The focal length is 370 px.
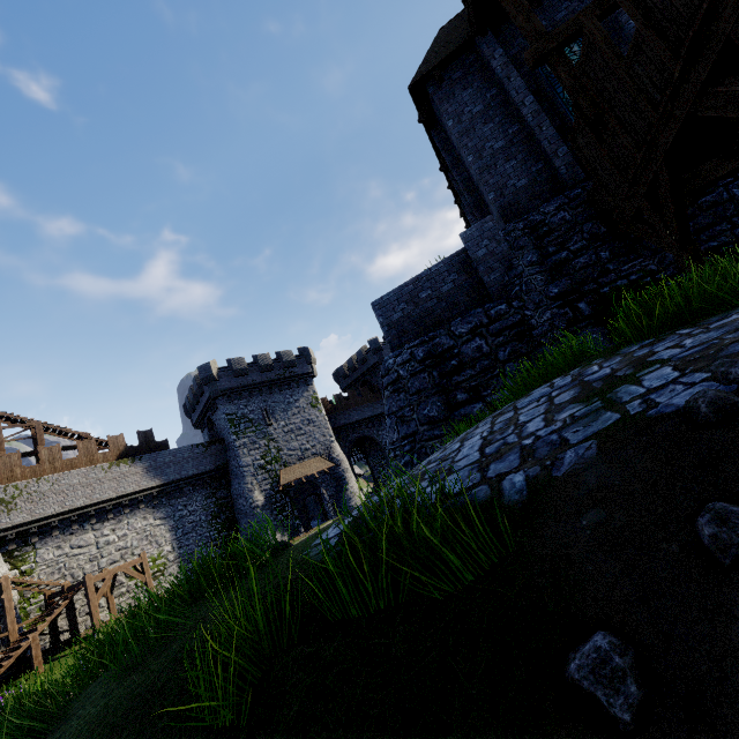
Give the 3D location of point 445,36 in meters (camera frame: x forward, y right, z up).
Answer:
(13.13, 2.69, 11.84)

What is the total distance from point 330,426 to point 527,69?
1383 inches

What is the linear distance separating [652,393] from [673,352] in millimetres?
792

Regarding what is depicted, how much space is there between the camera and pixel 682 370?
238cm

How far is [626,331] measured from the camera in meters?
4.25

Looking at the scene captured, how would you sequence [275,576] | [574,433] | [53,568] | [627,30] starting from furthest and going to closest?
[53,568]
[627,30]
[275,576]
[574,433]

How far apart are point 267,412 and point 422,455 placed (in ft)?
92.6

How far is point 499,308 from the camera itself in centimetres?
972

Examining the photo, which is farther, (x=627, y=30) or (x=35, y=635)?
(x=35, y=635)

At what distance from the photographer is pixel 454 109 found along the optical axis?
12.0m

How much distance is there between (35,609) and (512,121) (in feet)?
111

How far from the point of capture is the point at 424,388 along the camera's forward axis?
970 cm

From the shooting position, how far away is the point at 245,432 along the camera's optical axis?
1315 inches

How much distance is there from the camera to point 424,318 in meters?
11.1

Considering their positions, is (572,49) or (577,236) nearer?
(577,236)

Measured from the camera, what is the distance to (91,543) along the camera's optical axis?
2467cm

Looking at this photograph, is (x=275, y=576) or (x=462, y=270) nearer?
(x=275, y=576)

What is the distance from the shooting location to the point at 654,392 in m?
2.31

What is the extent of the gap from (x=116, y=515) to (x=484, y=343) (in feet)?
95.1

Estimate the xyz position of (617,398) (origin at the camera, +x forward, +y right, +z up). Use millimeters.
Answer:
(2574, 1726, -205)

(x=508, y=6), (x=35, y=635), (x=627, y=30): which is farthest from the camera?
(x=35, y=635)

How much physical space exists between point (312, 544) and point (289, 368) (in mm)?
35369

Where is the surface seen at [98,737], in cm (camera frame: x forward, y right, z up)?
(231, -170, -230)
